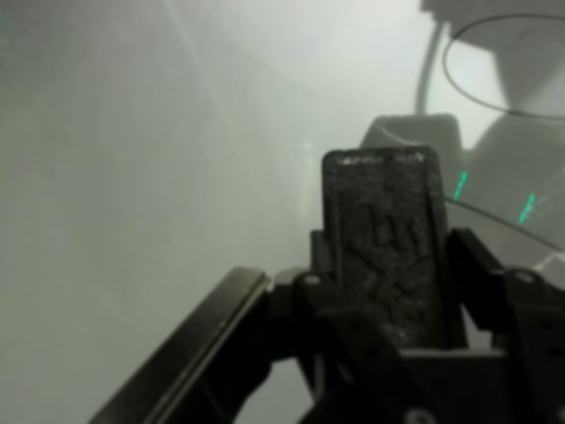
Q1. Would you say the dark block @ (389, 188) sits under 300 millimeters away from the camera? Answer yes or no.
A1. yes

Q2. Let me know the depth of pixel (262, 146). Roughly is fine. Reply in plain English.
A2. 291 millimeters or so.

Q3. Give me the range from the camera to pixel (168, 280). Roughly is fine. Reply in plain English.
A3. Around 271 millimeters.

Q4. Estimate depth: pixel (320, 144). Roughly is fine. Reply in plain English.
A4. It's about 279 millimeters away.

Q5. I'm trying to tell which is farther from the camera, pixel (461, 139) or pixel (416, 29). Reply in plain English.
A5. Pixel (416, 29) is deeper.

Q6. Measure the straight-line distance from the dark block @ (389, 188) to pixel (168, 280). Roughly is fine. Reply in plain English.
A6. Close to 161 millimeters.

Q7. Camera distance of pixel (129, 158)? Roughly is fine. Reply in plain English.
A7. 324 millimeters.

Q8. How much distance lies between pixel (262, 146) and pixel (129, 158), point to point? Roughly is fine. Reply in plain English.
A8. 103 millimeters

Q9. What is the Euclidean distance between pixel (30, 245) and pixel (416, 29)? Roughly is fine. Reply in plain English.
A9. Approximately 313 millimeters.

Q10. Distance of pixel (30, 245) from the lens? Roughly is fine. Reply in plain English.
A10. It's about 318 millimeters away.

